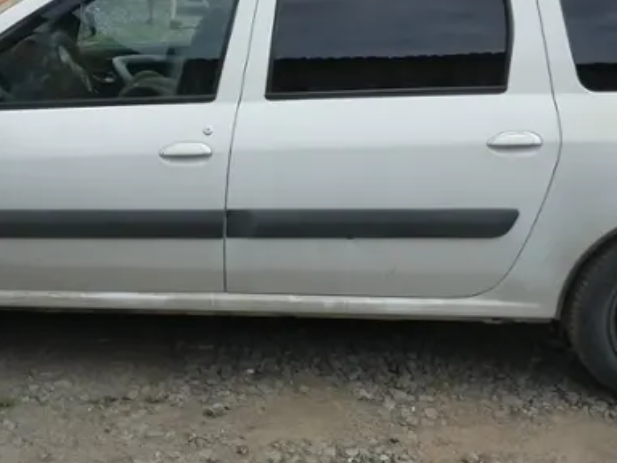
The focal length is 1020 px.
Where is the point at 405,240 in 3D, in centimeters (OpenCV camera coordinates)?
(34, 3, 366)

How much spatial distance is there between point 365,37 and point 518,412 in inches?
57.9

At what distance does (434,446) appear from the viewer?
354cm

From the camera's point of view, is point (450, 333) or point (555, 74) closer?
point (555, 74)

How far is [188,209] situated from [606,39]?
1595 mm

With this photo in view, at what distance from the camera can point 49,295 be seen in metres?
3.77

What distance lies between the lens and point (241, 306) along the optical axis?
3.80 metres

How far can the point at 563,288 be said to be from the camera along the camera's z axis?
3.78 metres

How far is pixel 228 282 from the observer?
3.75 m

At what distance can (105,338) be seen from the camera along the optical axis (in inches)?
166

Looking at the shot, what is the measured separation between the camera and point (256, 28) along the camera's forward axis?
360cm

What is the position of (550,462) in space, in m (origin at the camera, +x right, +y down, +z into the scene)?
(0.80, 0.76, 3.49)

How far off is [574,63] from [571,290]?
0.83 metres

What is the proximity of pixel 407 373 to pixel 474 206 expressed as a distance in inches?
31.3

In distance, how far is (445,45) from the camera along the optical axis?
362 centimetres

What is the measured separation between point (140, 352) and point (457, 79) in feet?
5.45

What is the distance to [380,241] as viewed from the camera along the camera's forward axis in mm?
3654

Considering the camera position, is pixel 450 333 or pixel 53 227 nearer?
pixel 53 227

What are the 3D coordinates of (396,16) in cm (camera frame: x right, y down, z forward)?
(31, -77, 363)

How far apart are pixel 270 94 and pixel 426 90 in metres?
0.55
